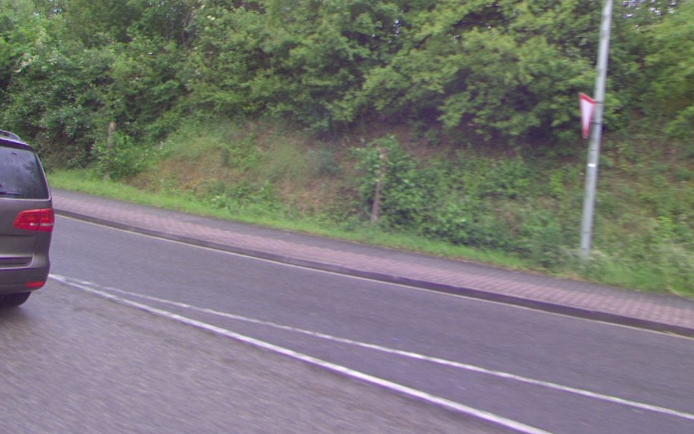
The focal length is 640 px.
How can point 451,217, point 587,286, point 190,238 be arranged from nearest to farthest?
1. point 587,286
2. point 190,238
3. point 451,217

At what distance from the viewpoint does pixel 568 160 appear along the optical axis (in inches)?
532

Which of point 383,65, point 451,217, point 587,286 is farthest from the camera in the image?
point 383,65

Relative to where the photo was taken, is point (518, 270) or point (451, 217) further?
point (451, 217)

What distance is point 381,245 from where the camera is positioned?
13.4m

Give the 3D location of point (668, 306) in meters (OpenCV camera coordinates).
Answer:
(4.97, 1.33, 9.47)

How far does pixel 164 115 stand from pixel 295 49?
515 cm

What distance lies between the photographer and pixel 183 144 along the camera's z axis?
19.5 metres

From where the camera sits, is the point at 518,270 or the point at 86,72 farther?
the point at 86,72

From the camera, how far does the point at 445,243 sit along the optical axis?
13.1m

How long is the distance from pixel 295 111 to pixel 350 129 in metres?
2.20

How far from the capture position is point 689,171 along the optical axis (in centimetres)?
1218

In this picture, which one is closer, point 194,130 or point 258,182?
point 258,182

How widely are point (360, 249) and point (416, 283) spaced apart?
3.21 metres

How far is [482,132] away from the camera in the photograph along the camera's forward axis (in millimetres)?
13921

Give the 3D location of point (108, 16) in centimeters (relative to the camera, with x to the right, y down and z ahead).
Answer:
(-839, -687, 2371)

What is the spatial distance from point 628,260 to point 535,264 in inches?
69.7

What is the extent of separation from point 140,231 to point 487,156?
752 centimetres

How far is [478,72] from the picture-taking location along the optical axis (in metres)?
14.0

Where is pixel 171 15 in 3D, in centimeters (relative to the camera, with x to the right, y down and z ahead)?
(-574, -642, 2183)

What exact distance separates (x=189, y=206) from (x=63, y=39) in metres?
9.71

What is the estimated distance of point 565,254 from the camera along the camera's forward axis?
1171 cm

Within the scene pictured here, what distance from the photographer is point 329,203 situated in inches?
632
